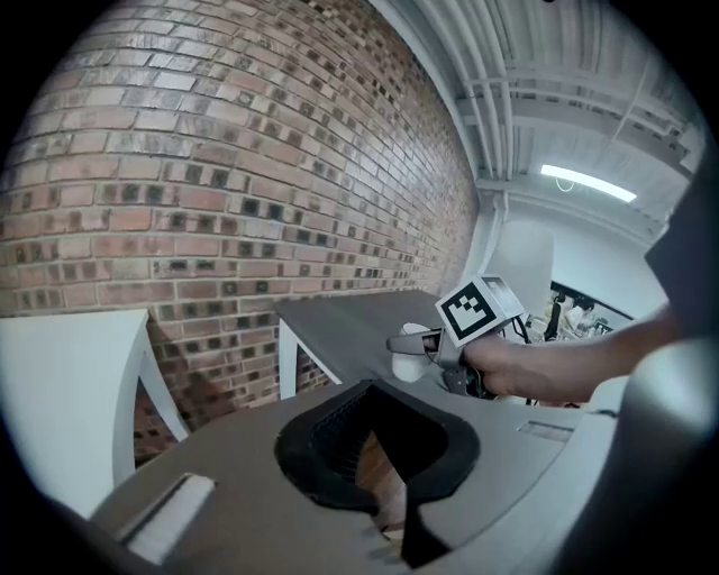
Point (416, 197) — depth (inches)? 38.5 inches.
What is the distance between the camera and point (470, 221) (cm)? 225.3 centimeters.
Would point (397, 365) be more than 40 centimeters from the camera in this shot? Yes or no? No.
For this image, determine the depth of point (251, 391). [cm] 55.9 centimeters.
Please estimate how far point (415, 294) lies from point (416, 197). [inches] 26.0 inches.
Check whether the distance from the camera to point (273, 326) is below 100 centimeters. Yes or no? Yes.
